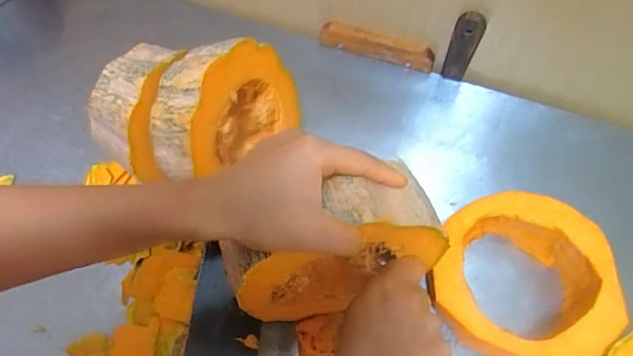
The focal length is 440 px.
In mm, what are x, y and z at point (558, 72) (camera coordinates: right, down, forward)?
(271, -119, 515)

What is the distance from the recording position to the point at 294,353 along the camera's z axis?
406 mm

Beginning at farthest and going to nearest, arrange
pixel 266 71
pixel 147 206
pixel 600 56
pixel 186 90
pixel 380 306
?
pixel 600 56 > pixel 266 71 > pixel 186 90 > pixel 380 306 > pixel 147 206

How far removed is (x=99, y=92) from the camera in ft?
1.350

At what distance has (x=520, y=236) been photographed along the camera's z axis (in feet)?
1.499

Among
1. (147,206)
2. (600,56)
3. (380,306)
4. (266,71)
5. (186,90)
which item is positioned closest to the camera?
(147,206)

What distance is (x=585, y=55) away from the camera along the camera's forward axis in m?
0.490

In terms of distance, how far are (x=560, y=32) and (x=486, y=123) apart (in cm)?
11.8

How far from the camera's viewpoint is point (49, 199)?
9.77 inches

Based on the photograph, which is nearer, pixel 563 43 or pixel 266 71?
pixel 266 71

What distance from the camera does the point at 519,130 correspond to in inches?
21.01

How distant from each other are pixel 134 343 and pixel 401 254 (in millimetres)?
262

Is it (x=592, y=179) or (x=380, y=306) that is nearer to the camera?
(x=380, y=306)

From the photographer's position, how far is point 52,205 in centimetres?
24.8

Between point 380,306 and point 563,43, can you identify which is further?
point 563,43

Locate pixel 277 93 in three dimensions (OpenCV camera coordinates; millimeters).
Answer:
(-40, -86, 457)

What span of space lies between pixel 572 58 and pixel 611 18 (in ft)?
0.171

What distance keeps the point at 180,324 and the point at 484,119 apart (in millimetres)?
411

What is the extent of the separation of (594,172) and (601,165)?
1.3cm

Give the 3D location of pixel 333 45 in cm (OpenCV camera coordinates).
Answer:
(2.2, -17.5, 59.3)

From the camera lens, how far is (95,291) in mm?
441

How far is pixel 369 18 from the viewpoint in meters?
0.581

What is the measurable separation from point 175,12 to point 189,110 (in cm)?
33.6
